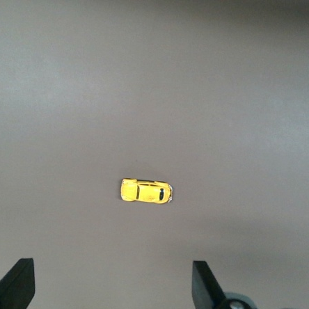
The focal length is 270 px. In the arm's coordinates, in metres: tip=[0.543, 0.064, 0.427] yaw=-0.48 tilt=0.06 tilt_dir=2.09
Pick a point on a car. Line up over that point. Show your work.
Car: at (146, 190)
Where the gripper would land: (136, 178)
Error right in the image ≈ 0.022 m
Error up in the image ≈ -0.021 m
Image right, in the arm's axes = (cos(yaw), sin(yaw)) = (cos(-0.48), sin(-0.48)) = (0.887, -0.462)
Image up, in the arm's axes = (-sin(yaw), cos(yaw)) = (0.462, 0.887)
Move = error right · image right + error up · image up = 0.022 · (0.887, -0.462) + (-0.021) · (0.462, 0.887) = (0.010, -0.029) m
New position = tip + move = (0.543, 0.064) + (0.010, -0.029) = (0.553, 0.035) m
Distance to move = √(0.010² + (-0.029)²) = 0.031 m
Lined up already (within 0.02 m)? 0.031 ≥ 0.02, so no
